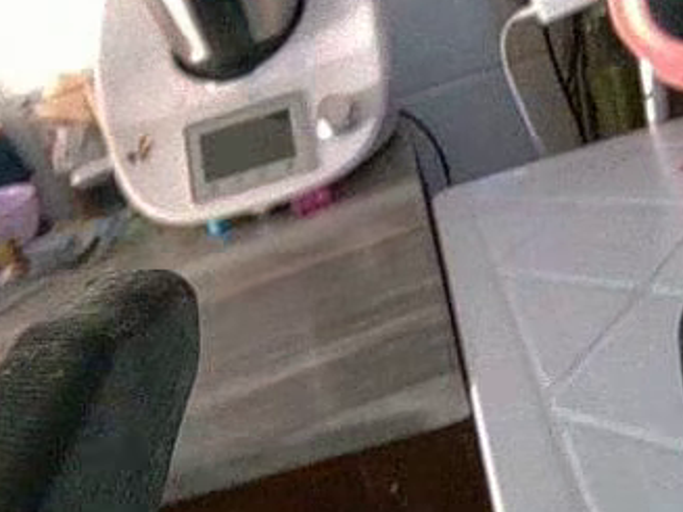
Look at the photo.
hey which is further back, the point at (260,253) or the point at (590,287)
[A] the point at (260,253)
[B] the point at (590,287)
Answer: [A] the point at (260,253)
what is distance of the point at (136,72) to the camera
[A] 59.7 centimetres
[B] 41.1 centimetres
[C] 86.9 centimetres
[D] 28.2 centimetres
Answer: [C] 86.9 centimetres
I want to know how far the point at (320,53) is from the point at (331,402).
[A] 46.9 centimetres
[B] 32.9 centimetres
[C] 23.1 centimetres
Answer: [A] 46.9 centimetres
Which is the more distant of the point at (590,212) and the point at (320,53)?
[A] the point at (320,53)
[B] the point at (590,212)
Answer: [A] the point at (320,53)
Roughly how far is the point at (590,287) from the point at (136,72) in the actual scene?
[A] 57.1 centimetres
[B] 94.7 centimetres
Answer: [A] 57.1 centimetres
